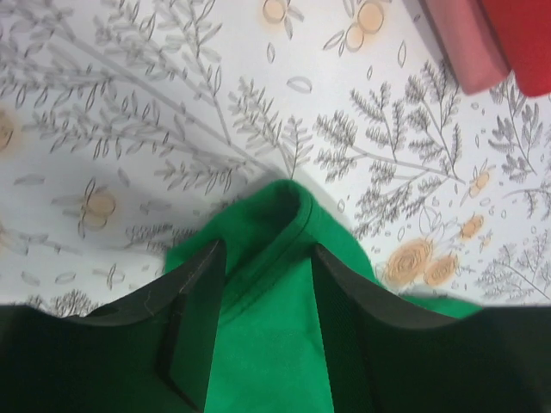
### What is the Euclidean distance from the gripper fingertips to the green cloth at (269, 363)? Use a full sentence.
From the fingertips, the distance to the green cloth at (269, 363) comes to 3.3 inches.

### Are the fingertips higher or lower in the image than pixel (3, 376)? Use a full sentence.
The fingertips are higher in the image.

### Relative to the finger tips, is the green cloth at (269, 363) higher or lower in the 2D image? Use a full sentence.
In the 2D image, the green cloth at (269, 363) appears lower than the finger tips.

